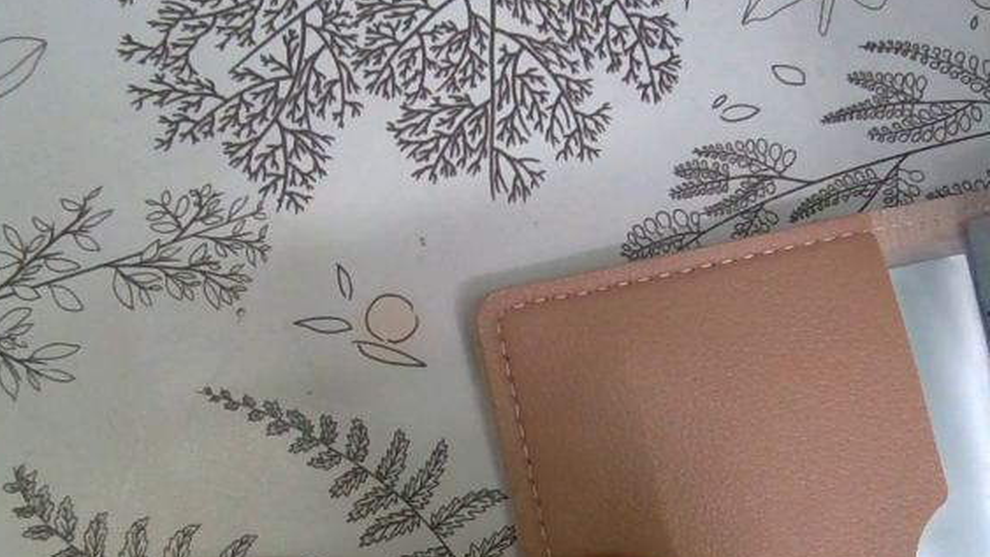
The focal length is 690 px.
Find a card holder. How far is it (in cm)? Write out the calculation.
Pixel: (711, 412)
Opposite edges: (523, 541), (936, 454)
Span in pixels = √((936 - 523)² + (541 - 454)²) = 422 px
Physical span ≈ 6.1 cm
Depth = focal length × physical span / span in pixels = 690 × 6.1 / 422 = 10.0 cm
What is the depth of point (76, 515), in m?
0.095
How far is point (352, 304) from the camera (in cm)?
9.9
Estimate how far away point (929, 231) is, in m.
0.102
